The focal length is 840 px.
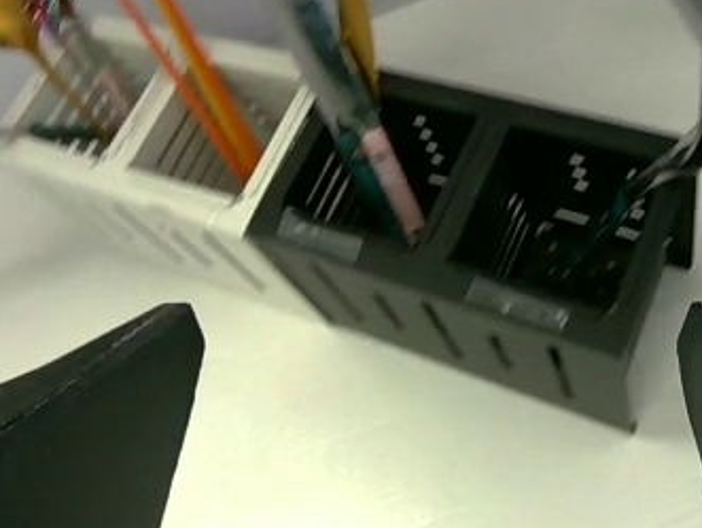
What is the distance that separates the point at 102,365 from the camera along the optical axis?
0.380ft

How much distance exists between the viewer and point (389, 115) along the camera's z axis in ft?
1.423

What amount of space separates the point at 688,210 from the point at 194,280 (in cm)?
31.8

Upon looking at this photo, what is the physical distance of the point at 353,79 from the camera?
1.339 ft

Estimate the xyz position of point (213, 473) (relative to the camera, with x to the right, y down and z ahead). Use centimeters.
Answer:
(-7.9, 12.1, 50.3)

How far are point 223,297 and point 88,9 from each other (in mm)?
233

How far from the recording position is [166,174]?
479mm

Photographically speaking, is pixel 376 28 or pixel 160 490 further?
pixel 376 28

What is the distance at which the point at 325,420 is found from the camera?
1.621 feet

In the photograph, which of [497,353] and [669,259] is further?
[669,259]

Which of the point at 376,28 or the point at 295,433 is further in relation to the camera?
the point at 376,28

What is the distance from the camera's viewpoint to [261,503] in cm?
48.5

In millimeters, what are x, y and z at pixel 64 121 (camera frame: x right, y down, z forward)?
(-171, -86, 516)

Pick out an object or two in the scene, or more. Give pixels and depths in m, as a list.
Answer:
- black caddy (399, 285): 0.373 m

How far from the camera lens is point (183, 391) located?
0.146m

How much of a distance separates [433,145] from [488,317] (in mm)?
123

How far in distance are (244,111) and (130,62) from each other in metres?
0.083

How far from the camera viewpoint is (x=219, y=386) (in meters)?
0.526
